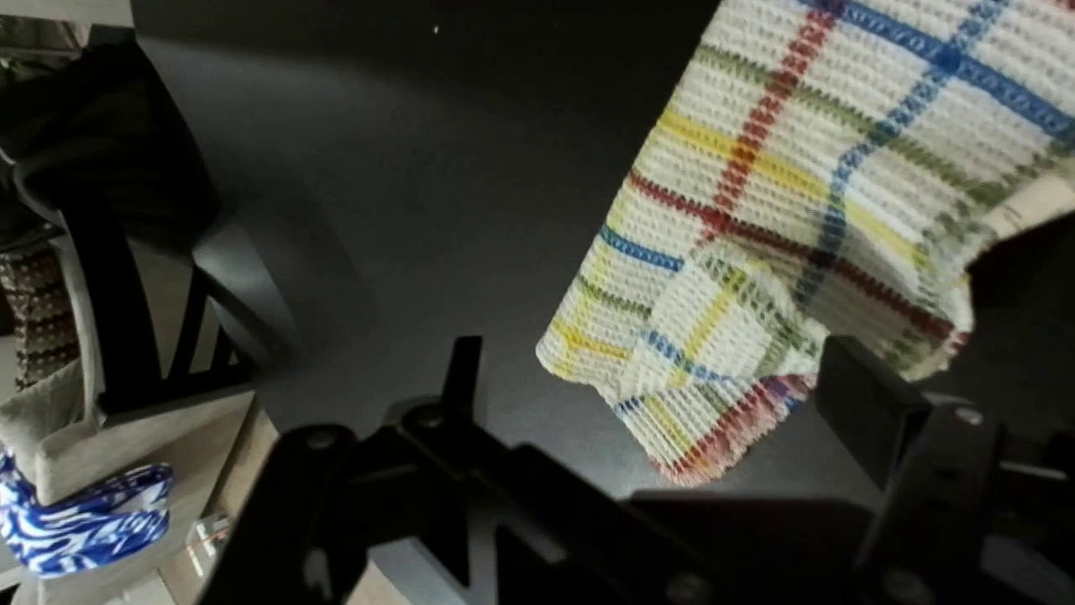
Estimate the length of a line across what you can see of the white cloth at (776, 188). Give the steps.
Actual size ~ 12.8 cm
Endpoints: (656, 123), (970, 293)
Apparent size = sqrt((970 - 656)**2 + (293 - 123)**2) = 357 px
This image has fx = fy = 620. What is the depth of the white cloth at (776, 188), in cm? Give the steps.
Depth = focal length * actual size / apparent size = 620 * 12.8 / 357 = 22.2 cm
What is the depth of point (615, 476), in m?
0.346
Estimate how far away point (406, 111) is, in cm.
39.7
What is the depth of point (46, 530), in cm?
190.1
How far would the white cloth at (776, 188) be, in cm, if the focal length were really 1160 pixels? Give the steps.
Depth = focal length * actual size / apparent size = 1160 * 12.8 / 357 = 41.6 cm
